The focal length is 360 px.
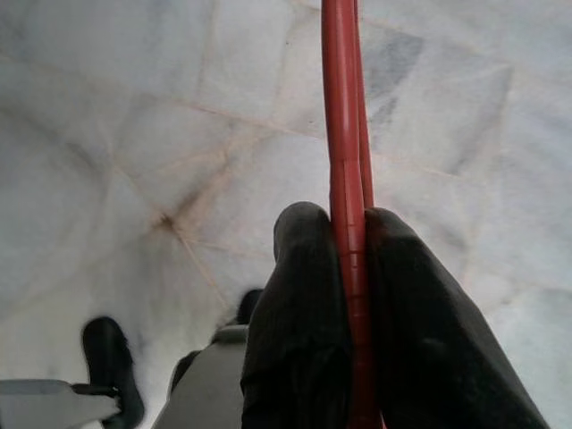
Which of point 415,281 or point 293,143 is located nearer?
point 415,281

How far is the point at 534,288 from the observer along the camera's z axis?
651 millimetres

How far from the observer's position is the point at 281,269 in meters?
0.067

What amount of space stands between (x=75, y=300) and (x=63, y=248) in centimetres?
9.1

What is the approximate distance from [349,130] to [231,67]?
2.008ft

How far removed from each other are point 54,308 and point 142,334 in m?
0.156

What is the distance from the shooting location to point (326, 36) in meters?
0.087

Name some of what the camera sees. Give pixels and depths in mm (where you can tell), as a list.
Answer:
- red hanger (342, 134)
- marble floor (116, 116): 629 mm

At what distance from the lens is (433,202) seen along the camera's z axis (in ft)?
2.130

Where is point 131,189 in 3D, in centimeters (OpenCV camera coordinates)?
(-27.2, -3.7, 61.9)

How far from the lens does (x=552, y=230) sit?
65.5 cm

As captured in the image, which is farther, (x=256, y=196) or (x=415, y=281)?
(x=256, y=196)

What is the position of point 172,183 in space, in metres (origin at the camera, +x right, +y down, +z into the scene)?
(-0.202, -0.047, 0.621)

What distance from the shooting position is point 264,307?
63mm

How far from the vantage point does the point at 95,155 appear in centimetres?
62.3

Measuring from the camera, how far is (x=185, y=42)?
25.15 inches

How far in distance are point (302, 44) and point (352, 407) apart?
0.665m
